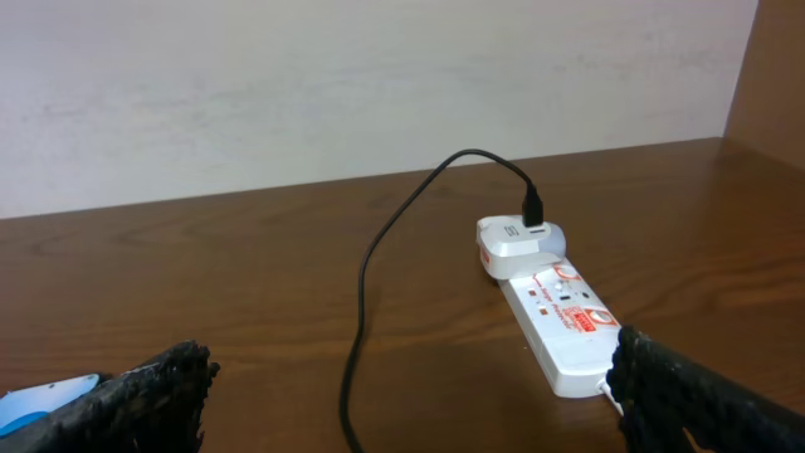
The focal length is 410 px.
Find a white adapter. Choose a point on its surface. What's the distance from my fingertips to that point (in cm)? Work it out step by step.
Where the fingertips would meet: pixel (397, 374), depth: about 9.5 cm
White adapter: pixel (569, 325), depth: about 29.1 cm
Ahead = object depth - fingertip depth = 29.1 - 9.5 = 19.6 cm
Right of the fingertips: about 12.2 cm
Down from the fingertips: about 3.7 cm
Straight-line distance = sqrt(ahead^2 + right^2 + down^2) = sqrt(19.6^2 + 12.2^2 + 3.7^2) = 23.4 cm
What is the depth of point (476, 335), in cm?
32.5
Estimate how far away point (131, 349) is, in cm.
34.4
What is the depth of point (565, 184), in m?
0.53
